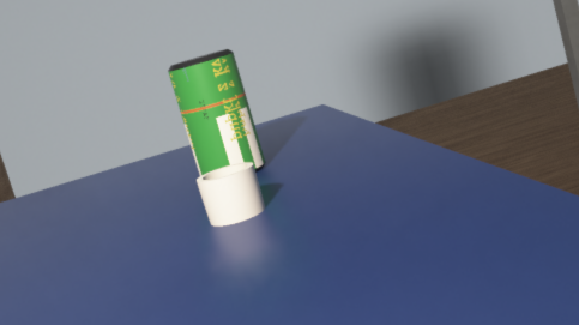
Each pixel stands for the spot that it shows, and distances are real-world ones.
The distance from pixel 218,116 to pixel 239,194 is 164 millimetres.
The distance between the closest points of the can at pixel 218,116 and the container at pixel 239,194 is 114 millimetres.
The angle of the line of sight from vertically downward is 79 deg.
